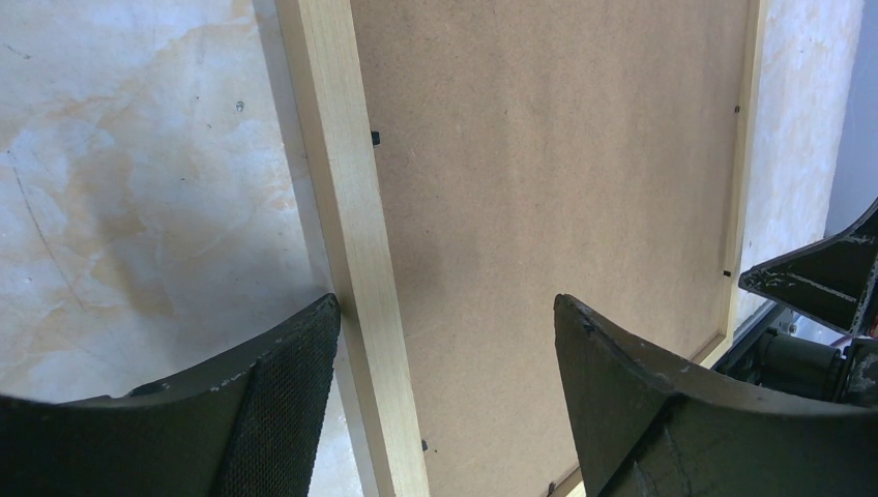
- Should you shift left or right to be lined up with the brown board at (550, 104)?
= right
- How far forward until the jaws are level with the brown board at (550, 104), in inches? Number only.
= 3.8
